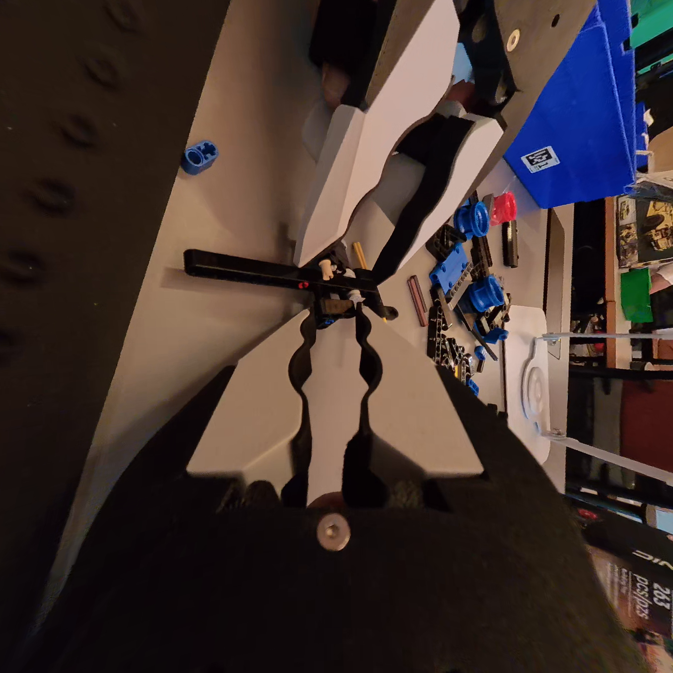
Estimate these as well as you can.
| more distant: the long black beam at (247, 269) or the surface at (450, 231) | The surface at (450, 231) |
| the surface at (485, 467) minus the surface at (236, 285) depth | -0.068 metres |
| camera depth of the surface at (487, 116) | 0.134 metres |
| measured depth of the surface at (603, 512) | 0.256 metres |
